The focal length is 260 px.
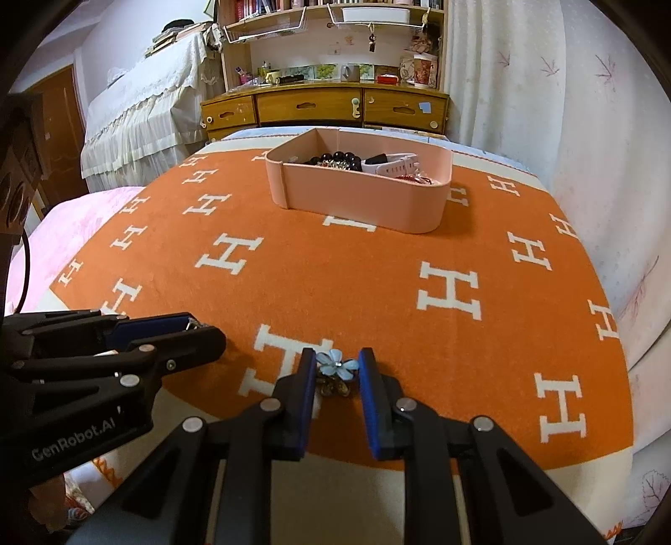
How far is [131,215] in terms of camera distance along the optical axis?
0.905ft

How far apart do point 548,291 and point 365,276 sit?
0.522 ft

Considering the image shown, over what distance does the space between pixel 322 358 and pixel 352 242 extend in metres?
0.11

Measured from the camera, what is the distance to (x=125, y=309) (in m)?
0.16

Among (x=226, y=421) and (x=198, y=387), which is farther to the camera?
(x=198, y=387)

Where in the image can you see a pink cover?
[75, 214]

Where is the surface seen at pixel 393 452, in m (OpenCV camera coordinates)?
(0.018, 0.051, 0.066)

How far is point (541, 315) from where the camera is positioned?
0.15 metres

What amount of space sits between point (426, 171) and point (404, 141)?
45 millimetres

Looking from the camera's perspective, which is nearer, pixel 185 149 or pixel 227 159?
pixel 227 159

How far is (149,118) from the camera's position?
0.92 metres

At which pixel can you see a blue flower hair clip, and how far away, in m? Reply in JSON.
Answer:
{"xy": [335, 369], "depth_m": 0.122}

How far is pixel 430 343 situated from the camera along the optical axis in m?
0.14

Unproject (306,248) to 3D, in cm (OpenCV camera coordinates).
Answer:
(-2.3, -3.2, 19.9)

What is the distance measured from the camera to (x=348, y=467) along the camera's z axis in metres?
0.10

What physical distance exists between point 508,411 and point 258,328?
0.16m

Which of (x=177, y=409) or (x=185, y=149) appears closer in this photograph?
(x=177, y=409)

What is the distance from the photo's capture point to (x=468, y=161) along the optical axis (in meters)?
0.34

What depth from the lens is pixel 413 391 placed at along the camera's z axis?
0.402 ft
